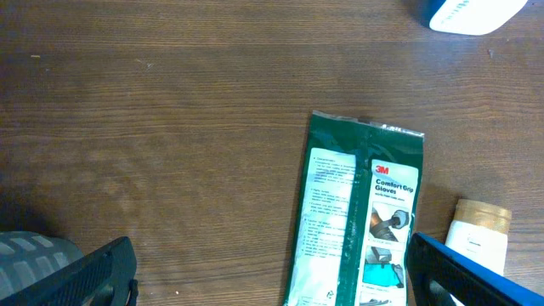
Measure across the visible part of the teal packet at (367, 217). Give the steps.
Real span ~ 13.0 cm
Opposite edges: (299, 208), (412, 224)
Span in the image = sqrt((412 - 299)**2 + (224 - 208)**2) = 114 px
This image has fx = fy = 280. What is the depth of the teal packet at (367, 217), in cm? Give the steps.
Depth = focal length * real span / span in the image = 280 * 13.0 / 114 = 31.9 cm
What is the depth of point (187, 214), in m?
0.304
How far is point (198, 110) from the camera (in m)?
0.321
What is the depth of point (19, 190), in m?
0.292
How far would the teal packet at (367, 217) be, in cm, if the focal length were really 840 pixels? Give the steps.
Depth = focal length * real span / span in the image = 840 * 13.0 / 114 = 95.8 cm
